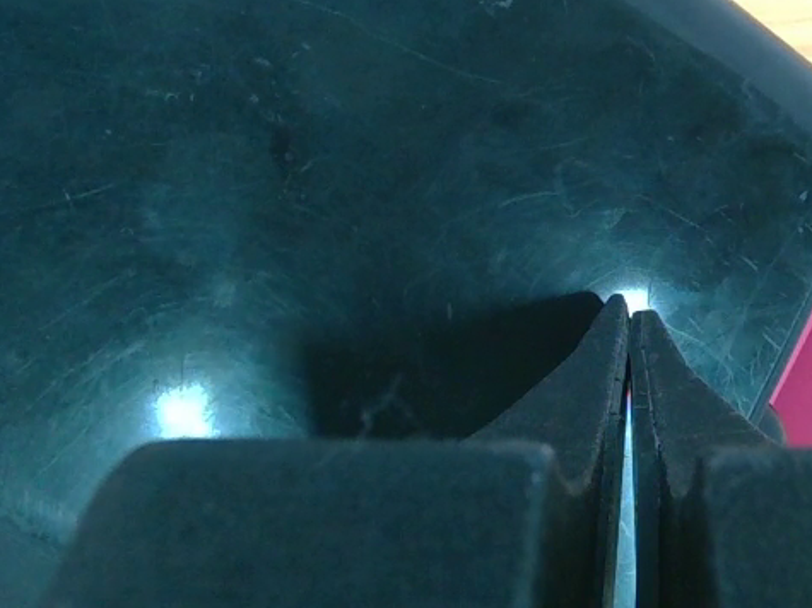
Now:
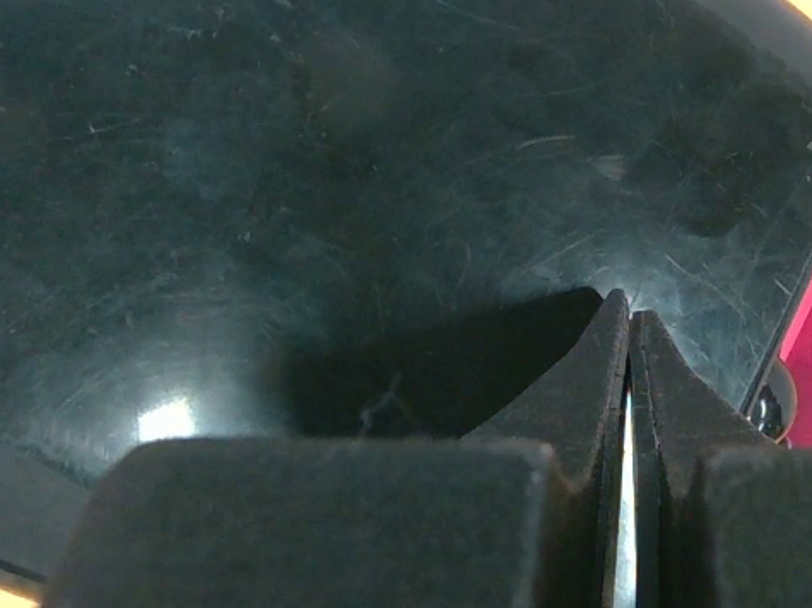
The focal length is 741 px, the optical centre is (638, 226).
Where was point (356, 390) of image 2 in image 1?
moved
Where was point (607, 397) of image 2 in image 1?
on the gripper
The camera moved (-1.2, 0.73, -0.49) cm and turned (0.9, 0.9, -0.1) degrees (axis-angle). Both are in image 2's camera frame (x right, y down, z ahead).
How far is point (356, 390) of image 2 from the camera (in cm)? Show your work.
Match in image 1: it moved, so can't triangulate
Depth by eye ~ 13.2 cm
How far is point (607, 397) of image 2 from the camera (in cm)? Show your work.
Match in image 1: it moves with the camera, so can't triangulate
Depth by eye ~ 9.5 cm
